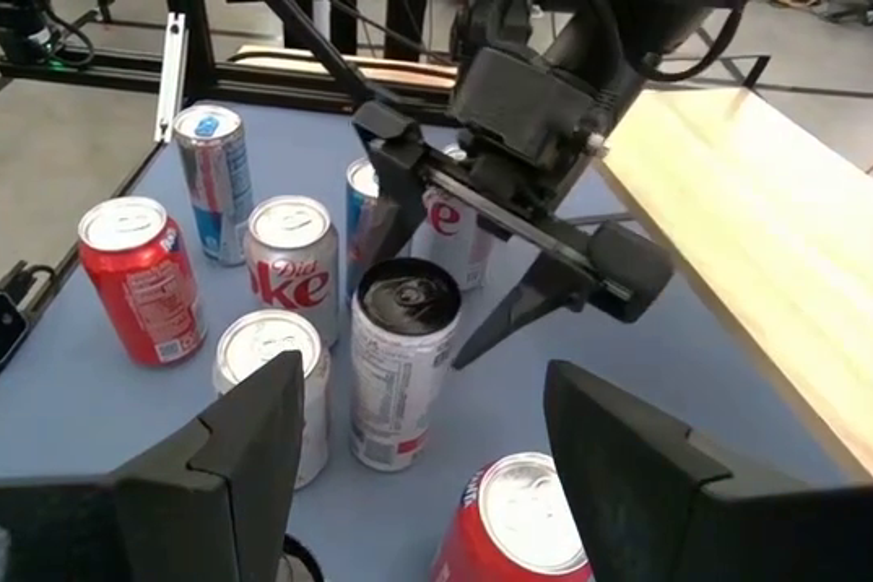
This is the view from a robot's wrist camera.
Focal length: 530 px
(1) Poking the silver can located at x=290, y=236 so it drifts toward the red can located at x=132, y=243: left or right side, as the camera sees it?
Solution: right
(2) If the arm picks up the silver can located at x=290, y=236 and sets it down on the red can located at x=132, y=243, is its sideways motion in the image rightward?
Solution: no
